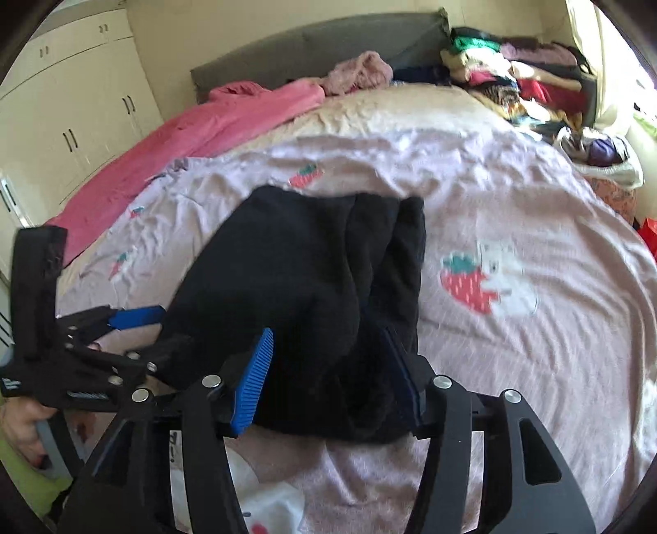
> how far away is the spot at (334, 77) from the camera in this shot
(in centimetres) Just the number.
118.5
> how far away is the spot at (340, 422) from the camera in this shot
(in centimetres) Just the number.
11.7
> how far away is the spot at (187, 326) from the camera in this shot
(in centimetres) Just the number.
16.0
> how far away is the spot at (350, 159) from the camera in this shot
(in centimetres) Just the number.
35.9
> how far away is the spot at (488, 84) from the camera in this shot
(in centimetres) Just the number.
85.9
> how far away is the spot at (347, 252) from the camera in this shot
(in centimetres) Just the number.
17.2
